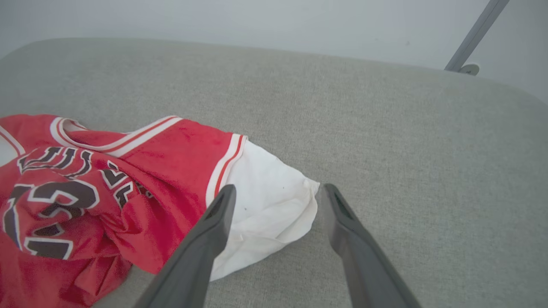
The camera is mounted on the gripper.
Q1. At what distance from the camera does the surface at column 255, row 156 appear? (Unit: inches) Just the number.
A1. 9.1

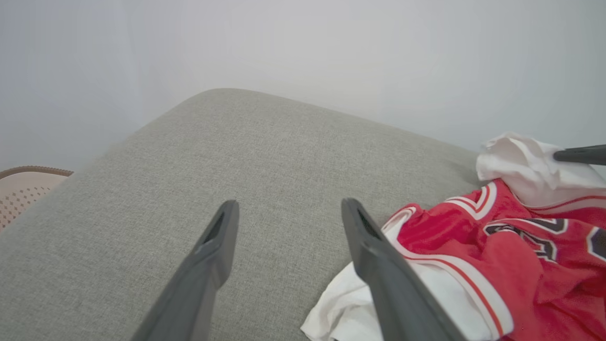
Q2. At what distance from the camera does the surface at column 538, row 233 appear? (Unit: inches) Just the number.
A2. 9.2

